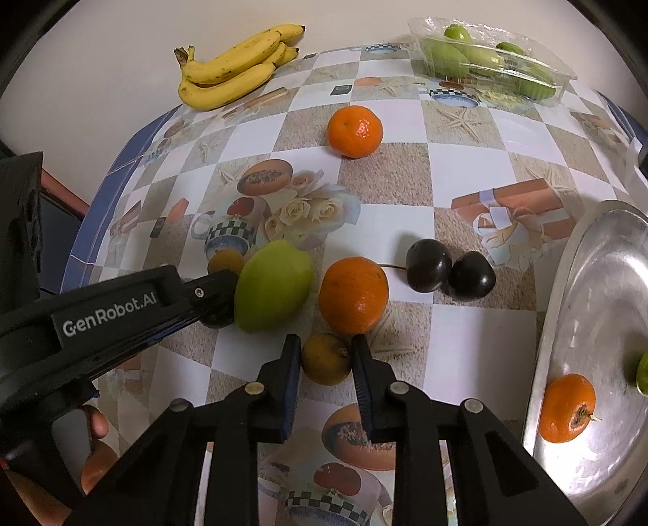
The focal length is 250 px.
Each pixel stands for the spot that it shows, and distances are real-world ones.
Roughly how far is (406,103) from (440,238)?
143 mm

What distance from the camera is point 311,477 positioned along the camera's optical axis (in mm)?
109

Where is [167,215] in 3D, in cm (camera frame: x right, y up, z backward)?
(-16.8, 6.8, -22.5)

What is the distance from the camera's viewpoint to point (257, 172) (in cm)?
19.9

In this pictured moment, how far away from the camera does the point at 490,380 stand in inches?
4.01

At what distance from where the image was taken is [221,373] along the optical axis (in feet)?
0.487

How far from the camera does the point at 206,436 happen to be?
0.210 feet

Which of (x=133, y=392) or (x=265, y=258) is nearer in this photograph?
(x=265, y=258)

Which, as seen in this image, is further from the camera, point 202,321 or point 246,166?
point 246,166

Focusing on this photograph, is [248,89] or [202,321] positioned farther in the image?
[248,89]

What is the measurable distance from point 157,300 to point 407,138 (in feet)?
0.632

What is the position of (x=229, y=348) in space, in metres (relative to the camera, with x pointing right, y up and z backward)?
(-0.063, -0.047, -0.153)

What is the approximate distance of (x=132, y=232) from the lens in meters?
0.246

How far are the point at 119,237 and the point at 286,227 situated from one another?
27.4cm

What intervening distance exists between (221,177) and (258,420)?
0.713 ft

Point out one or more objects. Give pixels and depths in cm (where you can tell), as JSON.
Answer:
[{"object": "small yellow-brown fruit", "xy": [326, 358], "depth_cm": 11.3}, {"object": "green fruit", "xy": [273, 285], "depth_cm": 12.0}, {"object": "paired plums", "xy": [450, 272], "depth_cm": 11.0}, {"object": "orange", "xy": [353, 294], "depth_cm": 10.9}, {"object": "silver tray", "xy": [583, 291]}]

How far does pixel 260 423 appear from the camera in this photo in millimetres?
67

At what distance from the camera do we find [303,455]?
116 millimetres
